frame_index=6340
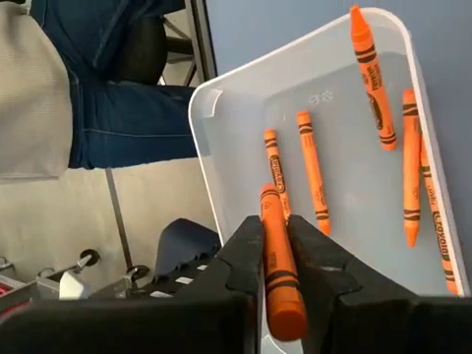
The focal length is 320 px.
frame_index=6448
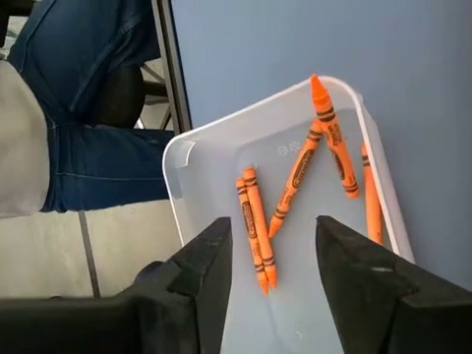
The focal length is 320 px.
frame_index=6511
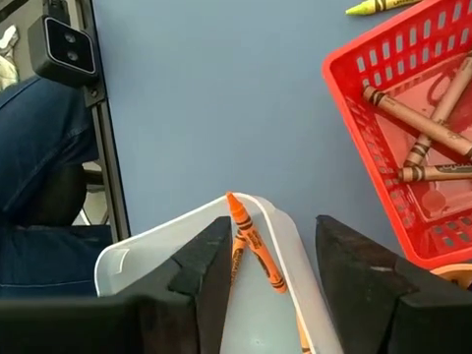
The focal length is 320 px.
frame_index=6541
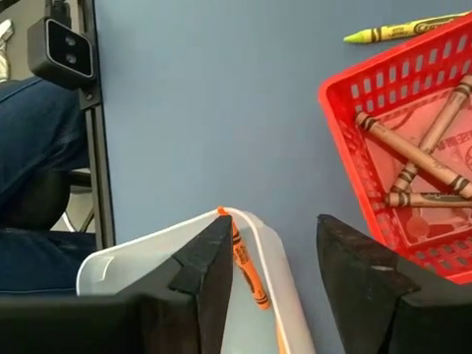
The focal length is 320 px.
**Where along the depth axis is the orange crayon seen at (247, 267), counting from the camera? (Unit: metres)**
0.192 metres

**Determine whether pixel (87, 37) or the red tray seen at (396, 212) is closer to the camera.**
the red tray seen at (396, 212)

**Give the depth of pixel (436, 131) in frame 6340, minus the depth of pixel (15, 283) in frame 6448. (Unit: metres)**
-2.307 metres

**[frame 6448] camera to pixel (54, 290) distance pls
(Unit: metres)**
2.145 metres

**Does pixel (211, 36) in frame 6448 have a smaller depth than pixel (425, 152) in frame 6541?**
no

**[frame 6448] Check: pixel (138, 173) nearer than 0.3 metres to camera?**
no

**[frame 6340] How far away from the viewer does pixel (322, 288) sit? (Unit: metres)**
0.067 metres

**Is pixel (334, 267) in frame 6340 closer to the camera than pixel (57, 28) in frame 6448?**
yes

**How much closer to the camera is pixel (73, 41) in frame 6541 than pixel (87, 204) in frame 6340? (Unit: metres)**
1.863 metres

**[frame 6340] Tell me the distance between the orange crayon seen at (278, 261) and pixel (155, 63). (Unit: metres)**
0.704 metres

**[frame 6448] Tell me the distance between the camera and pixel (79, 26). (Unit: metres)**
0.587 metres

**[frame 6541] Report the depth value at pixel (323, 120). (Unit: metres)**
0.225 metres

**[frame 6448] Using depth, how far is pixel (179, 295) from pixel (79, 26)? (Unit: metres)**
0.665 metres

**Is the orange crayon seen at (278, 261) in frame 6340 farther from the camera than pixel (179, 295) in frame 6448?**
yes

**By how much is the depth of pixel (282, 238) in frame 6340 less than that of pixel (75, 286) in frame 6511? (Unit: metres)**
0.602 metres

